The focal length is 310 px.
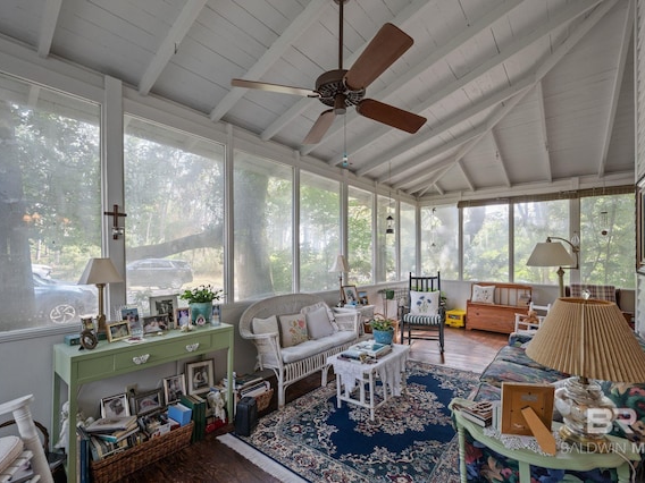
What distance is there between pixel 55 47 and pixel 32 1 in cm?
34

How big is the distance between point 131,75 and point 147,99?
8.3 inches

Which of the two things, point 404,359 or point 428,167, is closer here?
point 404,359

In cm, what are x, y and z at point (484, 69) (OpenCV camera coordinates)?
(167, -176, 313)

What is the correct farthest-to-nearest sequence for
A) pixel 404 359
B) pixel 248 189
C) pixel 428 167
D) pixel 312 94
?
pixel 428 167, pixel 248 189, pixel 404 359, pixel 312 94

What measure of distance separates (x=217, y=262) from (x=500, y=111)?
162 inches

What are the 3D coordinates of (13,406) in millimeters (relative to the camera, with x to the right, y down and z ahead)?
(-1597, 855, 1707)

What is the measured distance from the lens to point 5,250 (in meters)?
2.23

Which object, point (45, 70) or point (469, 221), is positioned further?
point (469, 221)

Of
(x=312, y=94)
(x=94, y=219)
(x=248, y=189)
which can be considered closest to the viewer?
(x=312, y=94)

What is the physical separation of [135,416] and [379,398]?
6.91ft

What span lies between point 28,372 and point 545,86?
229 inches

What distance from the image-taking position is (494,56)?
3103 millimetres

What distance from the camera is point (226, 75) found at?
9.54 feet

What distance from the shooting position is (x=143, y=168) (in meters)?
2.90

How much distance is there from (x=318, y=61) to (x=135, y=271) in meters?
2.51

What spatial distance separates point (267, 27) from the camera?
8.23 ft

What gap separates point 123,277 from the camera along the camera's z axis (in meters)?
2.72

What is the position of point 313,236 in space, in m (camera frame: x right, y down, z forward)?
(-0.11, -0.08, 4.66)

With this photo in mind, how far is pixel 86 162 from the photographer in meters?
2.58

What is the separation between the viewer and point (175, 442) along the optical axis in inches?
94.8

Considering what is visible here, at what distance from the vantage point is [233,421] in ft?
9.25
